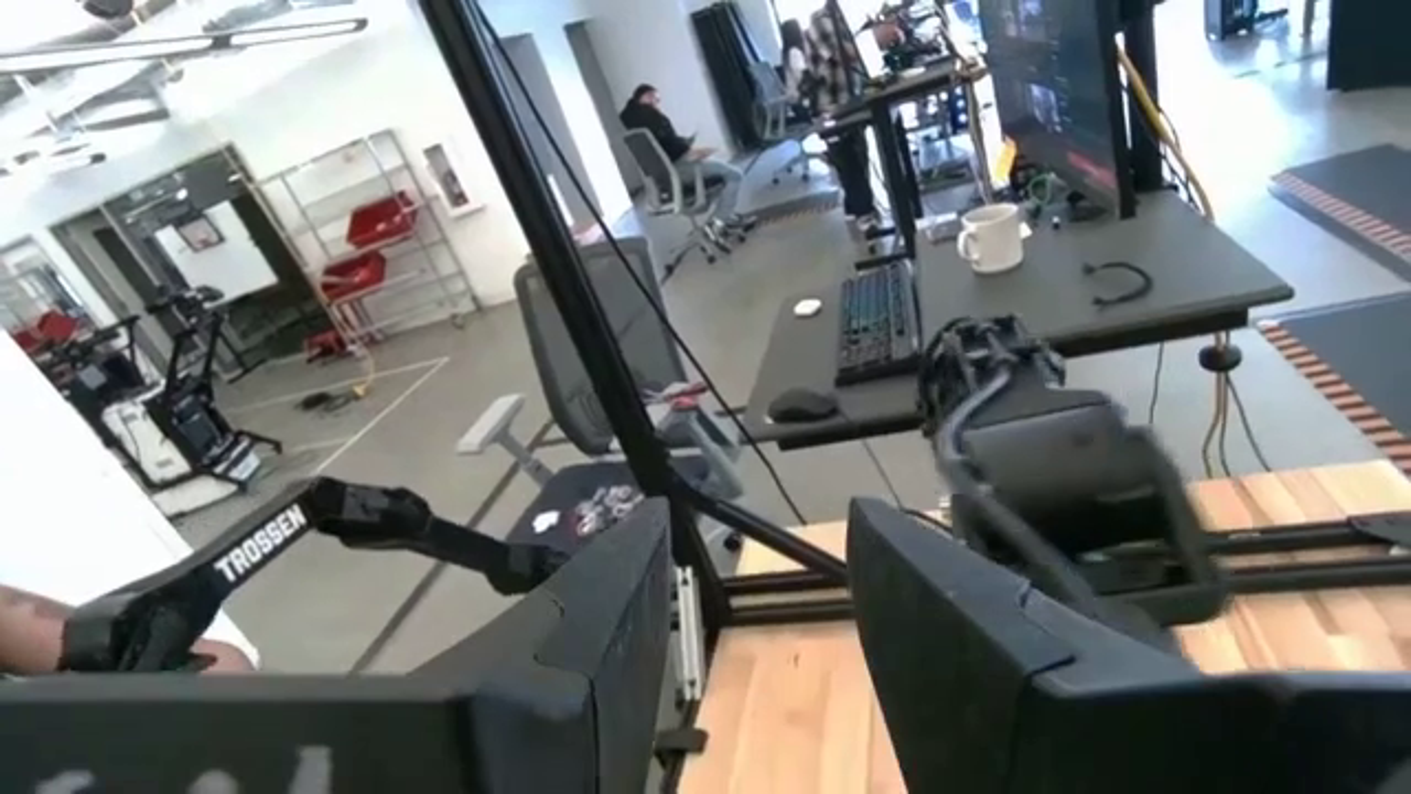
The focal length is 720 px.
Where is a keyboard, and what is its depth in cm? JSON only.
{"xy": [878, 334], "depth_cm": 129.5}
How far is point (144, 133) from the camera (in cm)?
501.5
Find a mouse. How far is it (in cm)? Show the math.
Location: (801, 406)
Endpoints: (770, 405), (838, 405)
Apparent size = 838 − 770 = 68 px
Real size ≈ 11.8 cm
Depth = focal length × real size / apparent size = 720 × 11.8 / 68 = 124.9 cm
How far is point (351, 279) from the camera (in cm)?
549.6
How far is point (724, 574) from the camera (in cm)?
97.8
